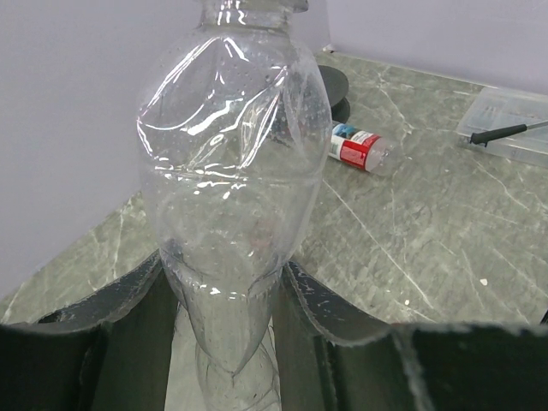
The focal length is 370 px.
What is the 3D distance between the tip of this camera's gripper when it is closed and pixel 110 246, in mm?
639

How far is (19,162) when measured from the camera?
0.61 meters

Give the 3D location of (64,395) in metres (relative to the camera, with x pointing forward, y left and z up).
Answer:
(0.053, 0.032, -0.029)

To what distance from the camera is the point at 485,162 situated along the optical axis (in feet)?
2.19

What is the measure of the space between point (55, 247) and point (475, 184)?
0.79 m

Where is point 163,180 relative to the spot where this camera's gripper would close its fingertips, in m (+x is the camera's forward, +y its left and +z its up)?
(-0.060, 0.008, 0.025)

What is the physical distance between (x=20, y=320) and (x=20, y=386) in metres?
0.75

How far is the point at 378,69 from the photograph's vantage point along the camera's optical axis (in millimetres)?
920

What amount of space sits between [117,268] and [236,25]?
66.0 centimetres

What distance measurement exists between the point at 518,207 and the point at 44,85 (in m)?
0.79

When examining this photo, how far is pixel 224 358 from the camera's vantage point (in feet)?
0.33

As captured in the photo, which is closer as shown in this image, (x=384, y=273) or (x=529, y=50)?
(x=384, y=273)

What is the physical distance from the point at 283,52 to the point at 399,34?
0.95 meters

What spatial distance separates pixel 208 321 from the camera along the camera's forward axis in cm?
9.7

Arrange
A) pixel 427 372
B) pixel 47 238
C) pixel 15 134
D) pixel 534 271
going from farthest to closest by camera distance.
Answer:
1. pixel 47 238
2. pixel 15 134
3. pixel 534 271
4. pixel 427 372

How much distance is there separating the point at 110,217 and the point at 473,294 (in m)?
0.67

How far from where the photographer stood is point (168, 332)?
113mm

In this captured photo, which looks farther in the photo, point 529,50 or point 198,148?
point 529,50

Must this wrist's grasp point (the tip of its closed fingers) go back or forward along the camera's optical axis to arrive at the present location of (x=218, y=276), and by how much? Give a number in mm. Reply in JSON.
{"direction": "back", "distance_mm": 58}

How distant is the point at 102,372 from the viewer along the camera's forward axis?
0.197 feet

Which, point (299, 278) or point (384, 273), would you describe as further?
point (384, 273)

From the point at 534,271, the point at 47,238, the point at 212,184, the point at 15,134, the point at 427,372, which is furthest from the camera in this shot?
the point at 47,238

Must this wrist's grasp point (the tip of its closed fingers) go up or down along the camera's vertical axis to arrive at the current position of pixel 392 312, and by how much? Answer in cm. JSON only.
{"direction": "down", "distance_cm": 12.9}

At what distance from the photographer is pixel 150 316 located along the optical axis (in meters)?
0.09

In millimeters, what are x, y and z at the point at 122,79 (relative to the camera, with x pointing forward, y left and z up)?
(682, 289, 241)

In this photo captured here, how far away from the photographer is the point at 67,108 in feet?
2.06

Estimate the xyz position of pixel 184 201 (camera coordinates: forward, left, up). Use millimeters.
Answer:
(87, 22, 1)
